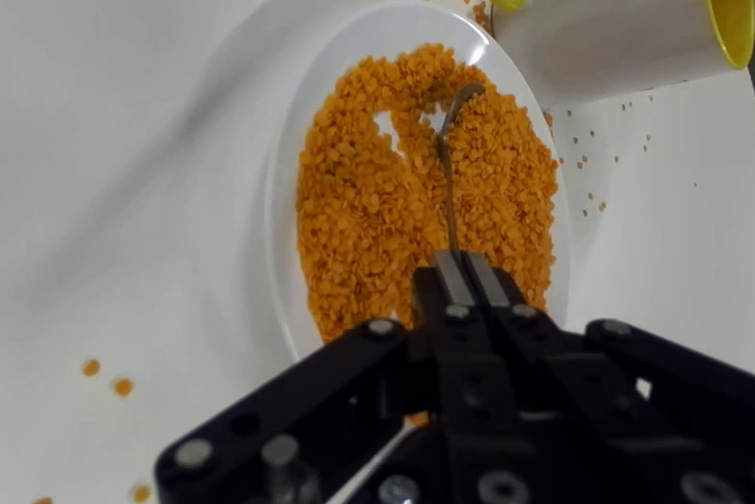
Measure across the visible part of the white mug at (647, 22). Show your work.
Actual size ~ 12.3 cm
Edges: (492, 22), (754, 22)
Size in pixels = 754 - 492 = 262 px
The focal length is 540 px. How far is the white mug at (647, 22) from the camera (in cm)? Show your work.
Depth = focal length * actual size / size in pixels = 540 * 12.3 / 262 = 25.4 cm
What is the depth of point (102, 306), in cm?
14.4
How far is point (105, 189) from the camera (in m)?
0.146
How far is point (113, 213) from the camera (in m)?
0.148
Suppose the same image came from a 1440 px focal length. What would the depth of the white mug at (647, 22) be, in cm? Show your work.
Depth = focal length * actual size / size in pixels = 1440 * 12.3 / 262 = 67.6 cm
